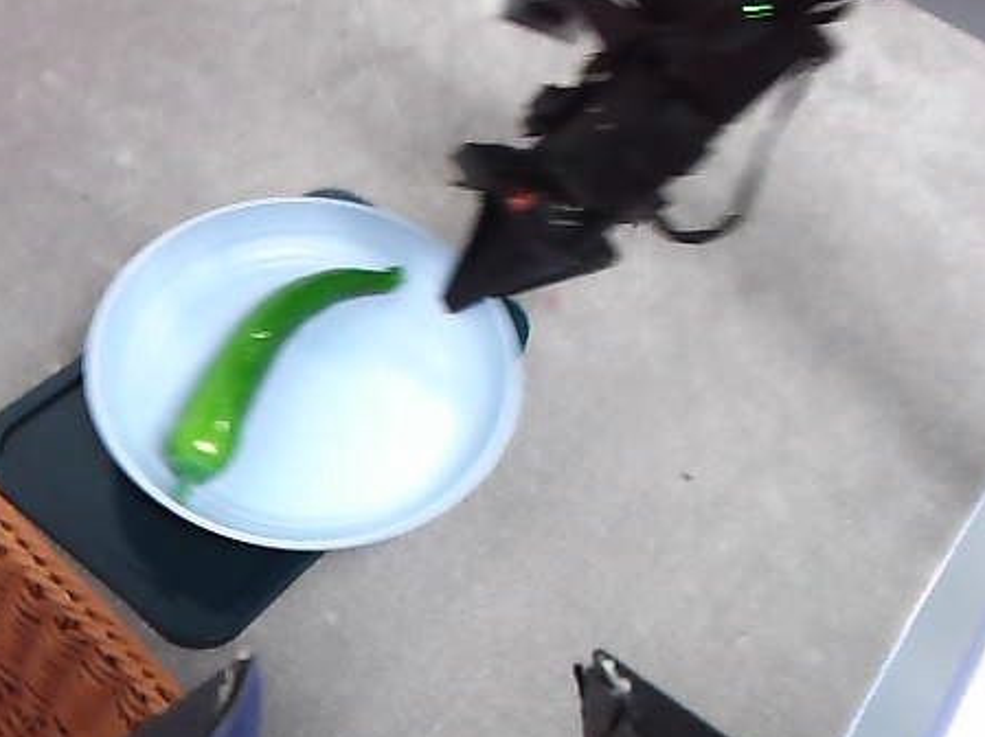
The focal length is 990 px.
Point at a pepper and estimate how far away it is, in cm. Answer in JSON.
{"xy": [200, 441], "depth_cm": 45.7}
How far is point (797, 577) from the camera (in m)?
0.498
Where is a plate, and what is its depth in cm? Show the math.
Pixel: (387, 406)
Edge pixels: (84, 373), (521, 373)
Size in the image = 521 - 84 = 437 px
Physical size ≈ 21.1 cm
Depth = focal length · physical size / size in the image = 990 · 21.1 / 437 = 47.8 cm
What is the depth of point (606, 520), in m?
0.502
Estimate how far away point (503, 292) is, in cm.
45.7
